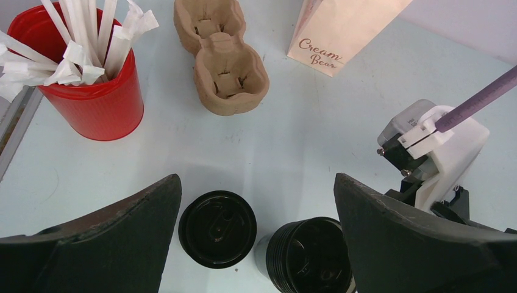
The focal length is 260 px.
Operator: For the red cup, the stationary target, which direction must the paper bag located at (339,24) be moved horizontally in the image? Answer in JSON.
Robot: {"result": "left"}
Operator: Would moving right or moving left take the gripper away from the black lid? Answer in JSON.
Robot: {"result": "right"}
Operator: With the red cup as the goal, is the required motion of the brown pulp cup carrier to the left or to the right in the image? Answer in JSON.
Robot: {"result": "left"}
